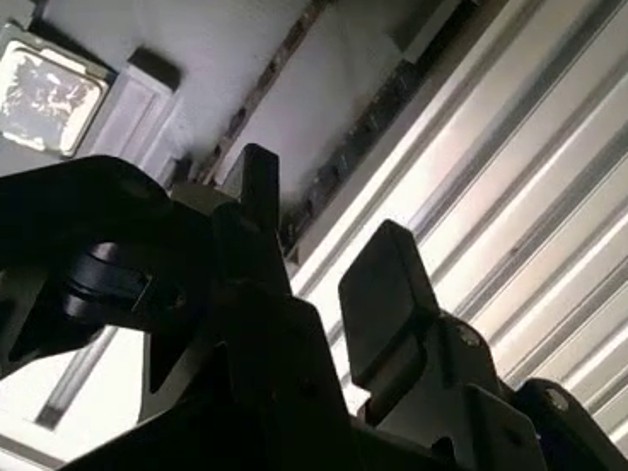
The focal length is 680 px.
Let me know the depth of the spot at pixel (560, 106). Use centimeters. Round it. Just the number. 23
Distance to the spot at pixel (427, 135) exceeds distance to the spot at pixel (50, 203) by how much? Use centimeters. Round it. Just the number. 14
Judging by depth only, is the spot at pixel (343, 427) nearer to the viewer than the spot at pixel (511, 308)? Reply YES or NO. YES
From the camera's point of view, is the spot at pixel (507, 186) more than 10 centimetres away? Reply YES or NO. YES
